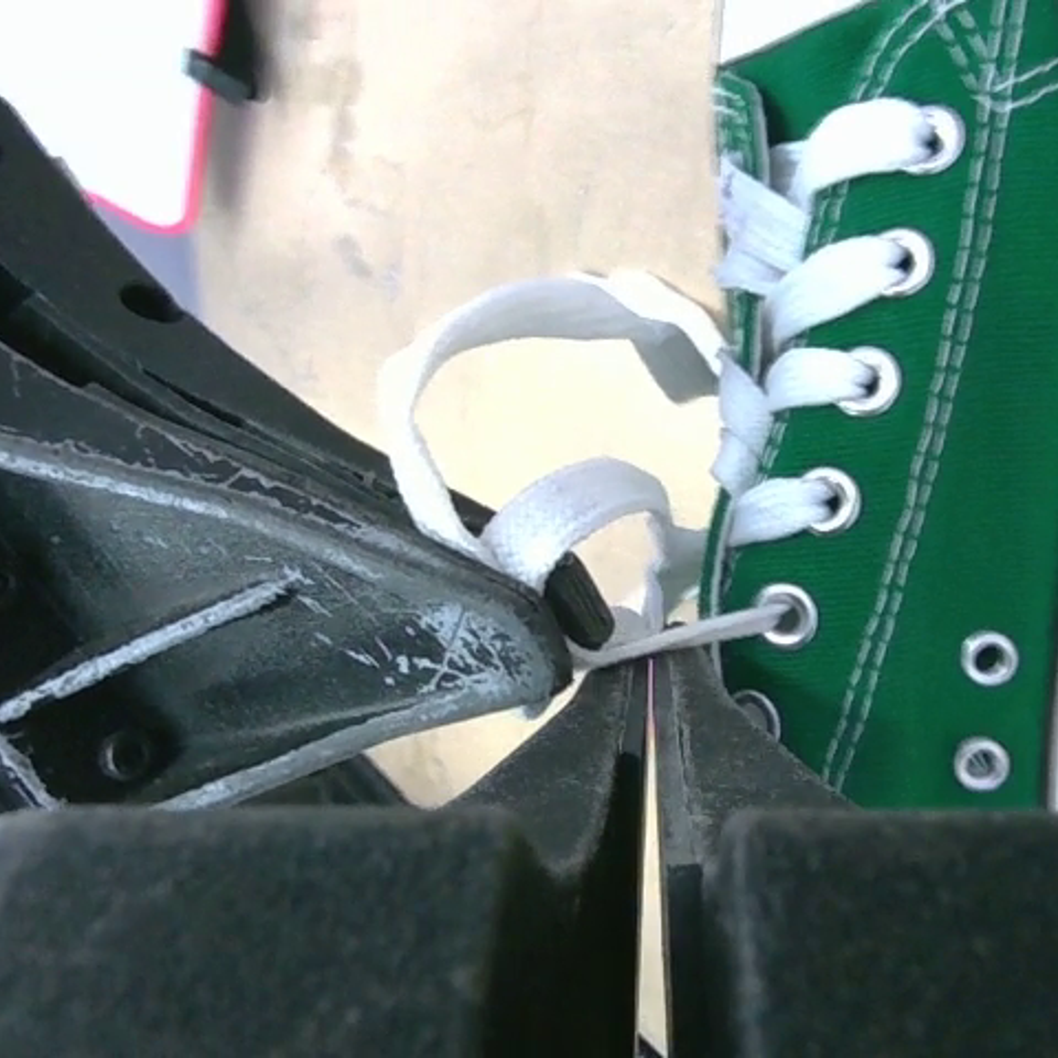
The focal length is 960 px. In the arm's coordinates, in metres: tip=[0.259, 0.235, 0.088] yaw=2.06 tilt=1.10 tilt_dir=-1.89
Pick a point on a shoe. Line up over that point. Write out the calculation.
Shoe: pixel (970, 153)
Where the gripper would land: (651, 642)
Offset right in the image ≈ 0.030 m
Offset up in the image ≈ 0.072 m
Image right, in the arm's axes = (cos(yaw), sin(yaw)) = (cos(2.06), sin(2.06)) = (-0.470, 0.883)
Image up, in the arm's axes = (-sin(yaw), cos(yaw)) = (-0.883, -0.470)
Move = offset right × image right + offset up × image up = 0.030 × (-0.470, 0.883) + 0.072 × (-0.883, -0.470) = (-0.078, -0.007) m
Goal = tip + move = (0.259, 0.235) + (-0.078, -0.007) = (0.181, 0.228) m
Length of the move = √((-0.078)² + (-0.007)²) = 0.078 m
Lined up already (within 0.02 m)? 0.078 ≥ 0.02, so no
